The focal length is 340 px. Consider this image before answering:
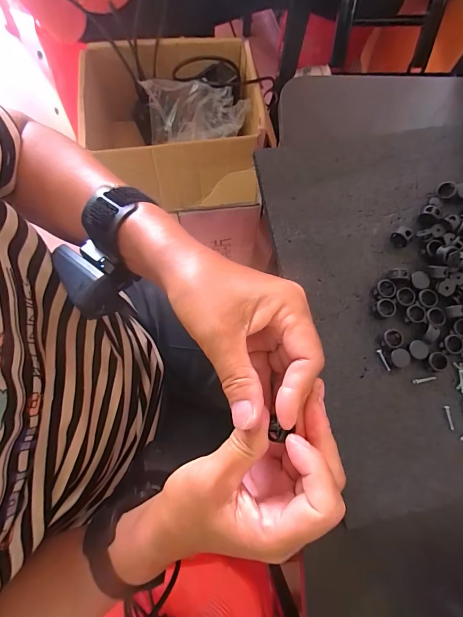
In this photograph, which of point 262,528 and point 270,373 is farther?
point 270,373

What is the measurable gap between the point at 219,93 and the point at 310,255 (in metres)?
0.41

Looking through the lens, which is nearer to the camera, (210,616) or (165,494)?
(165,494)

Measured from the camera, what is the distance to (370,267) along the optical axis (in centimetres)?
31.8

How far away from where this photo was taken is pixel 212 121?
0.61m

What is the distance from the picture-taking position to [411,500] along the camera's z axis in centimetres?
26.5

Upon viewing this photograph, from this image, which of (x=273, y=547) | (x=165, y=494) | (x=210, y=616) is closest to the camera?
(x=273, y=547)

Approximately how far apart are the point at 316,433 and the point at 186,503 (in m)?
0.09

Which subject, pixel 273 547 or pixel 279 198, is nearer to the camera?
pixel 273 547

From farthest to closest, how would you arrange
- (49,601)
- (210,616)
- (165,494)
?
(210,616) > (49,601) > (165,494)

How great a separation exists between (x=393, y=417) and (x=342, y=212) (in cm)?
19.3

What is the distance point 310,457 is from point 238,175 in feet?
1.60

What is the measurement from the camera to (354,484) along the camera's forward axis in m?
0.27

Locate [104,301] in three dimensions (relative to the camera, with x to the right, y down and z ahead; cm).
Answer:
(-9.0, -0.4, 24.1)

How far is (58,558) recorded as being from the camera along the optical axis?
0.27 m

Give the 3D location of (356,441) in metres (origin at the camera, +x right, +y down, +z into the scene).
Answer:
(0.105, 0.111, 0.279)

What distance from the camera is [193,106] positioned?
22.57 inches

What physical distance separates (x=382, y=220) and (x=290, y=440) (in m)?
0.24

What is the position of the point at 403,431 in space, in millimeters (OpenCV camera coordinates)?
(144, 104, 282)

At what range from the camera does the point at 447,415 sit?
28.6 cm

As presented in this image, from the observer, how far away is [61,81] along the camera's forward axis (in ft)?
2.63

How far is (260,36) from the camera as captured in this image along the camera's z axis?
136.0cm

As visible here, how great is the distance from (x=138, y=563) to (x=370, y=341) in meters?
0.24
